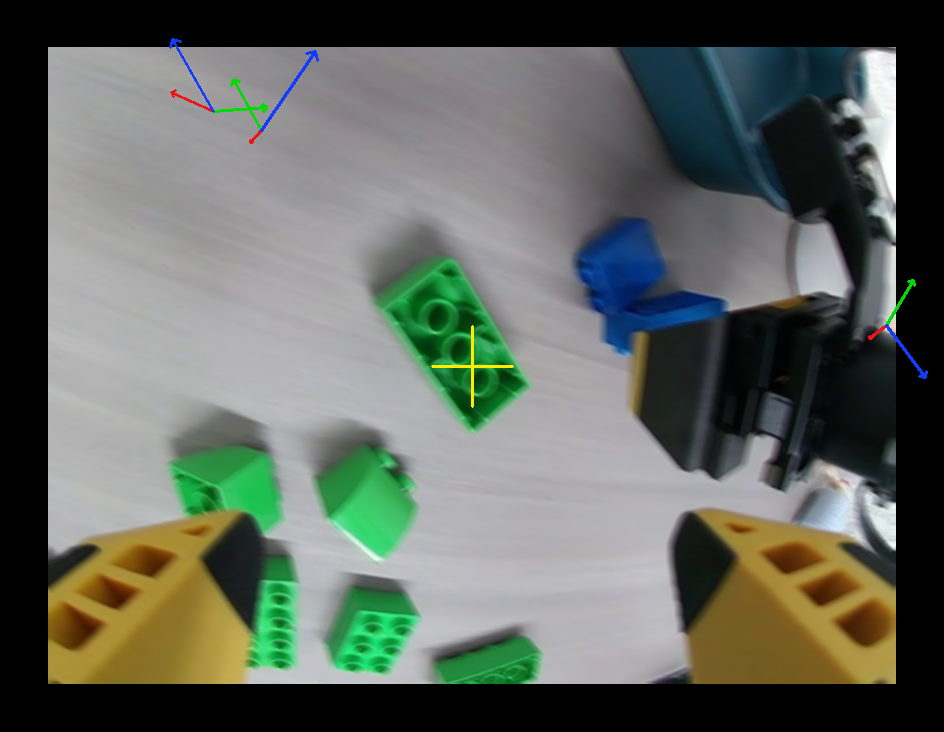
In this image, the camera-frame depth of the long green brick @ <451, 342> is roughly 19.4 centimetres.
